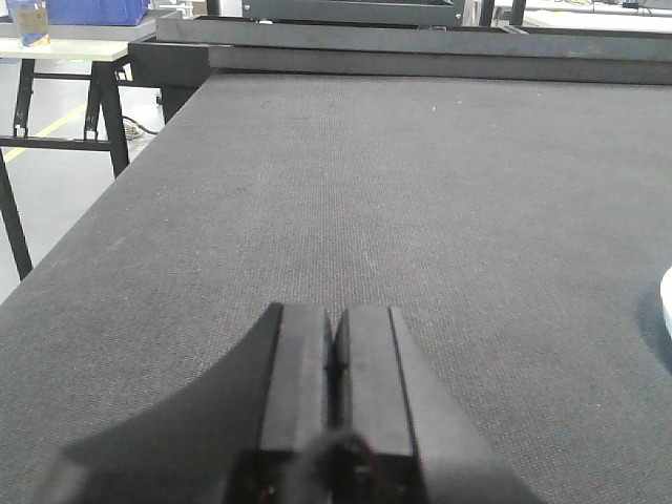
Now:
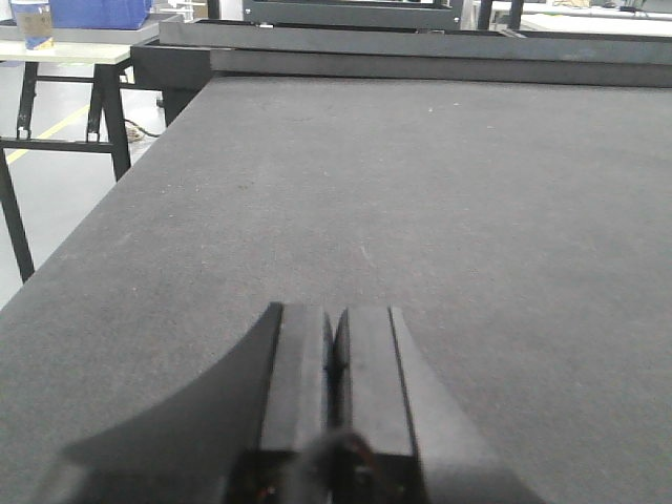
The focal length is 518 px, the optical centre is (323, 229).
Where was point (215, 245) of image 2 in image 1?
[212, 251]
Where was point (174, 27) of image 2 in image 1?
[172, 24]
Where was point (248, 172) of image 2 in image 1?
[246, 173]
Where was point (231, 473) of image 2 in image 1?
on the gripper
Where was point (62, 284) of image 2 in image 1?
[50, 293]
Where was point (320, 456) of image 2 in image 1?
on the gripper
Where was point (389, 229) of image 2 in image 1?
[393, 233]
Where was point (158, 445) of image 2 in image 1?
on the gripper
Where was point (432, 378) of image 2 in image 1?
on the gripper
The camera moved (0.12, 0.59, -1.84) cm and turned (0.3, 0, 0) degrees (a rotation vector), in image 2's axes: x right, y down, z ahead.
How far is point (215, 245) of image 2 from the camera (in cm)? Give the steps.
Same point in image 1: (212, 251)
Lens distortion: small
Without the rotation = (212, 251) rotated by (-0.3, 0, 0) degrees = (212, 254)
Parallax in y = 254 - 245 = 9 px, too small to triangulate
Depth by eye: about 41.3 cm
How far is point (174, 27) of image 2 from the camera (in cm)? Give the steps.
Same point in image 1: (172, 24)
Lens distortion: small
Without the rotation = (172, 24) rotated by (-0.3, 0, 0) degrees = (172, 27)
Parallax in x = 172 - 174 = -2 px, too small to triangulate
Depth by eye: about 168.8 cm
